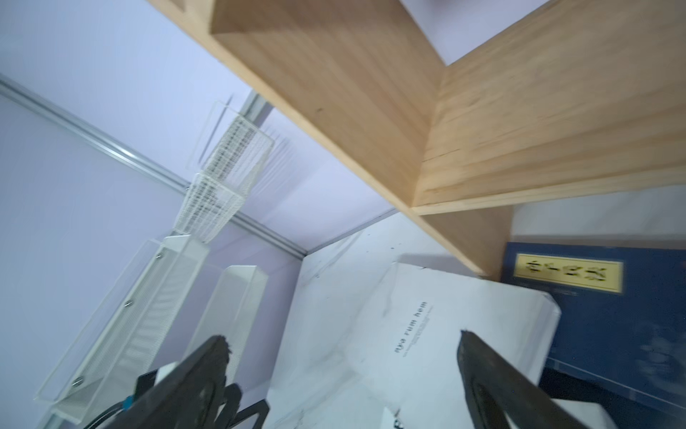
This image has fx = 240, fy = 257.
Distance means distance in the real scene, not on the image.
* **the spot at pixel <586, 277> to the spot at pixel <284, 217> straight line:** 67.3 cm
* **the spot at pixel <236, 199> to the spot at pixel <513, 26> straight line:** 42.8 cm
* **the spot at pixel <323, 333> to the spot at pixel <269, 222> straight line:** 38.4 cm
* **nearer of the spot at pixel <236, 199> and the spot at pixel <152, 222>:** the spot at pixel <236, 199>
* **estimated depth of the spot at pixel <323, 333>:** 58.6 cm
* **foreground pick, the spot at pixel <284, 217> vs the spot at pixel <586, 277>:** the spot at pixel <586, 277>
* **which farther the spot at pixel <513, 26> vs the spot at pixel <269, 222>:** the spot at pixel <269, 222>
